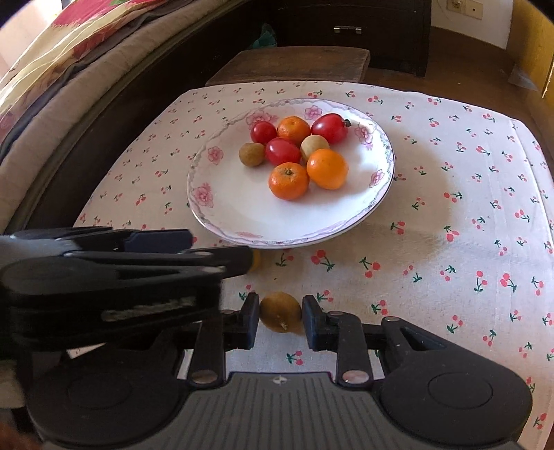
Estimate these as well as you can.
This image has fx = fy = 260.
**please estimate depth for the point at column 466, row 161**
Estimated at 8.1 in.

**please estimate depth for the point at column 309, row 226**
Estimated at 8.0 in.

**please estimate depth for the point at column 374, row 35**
Estimated at 23.5 in.

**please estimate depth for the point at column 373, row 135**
Estimated at 8.4 in.

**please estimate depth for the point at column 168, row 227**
Estimated at 9.6 in.

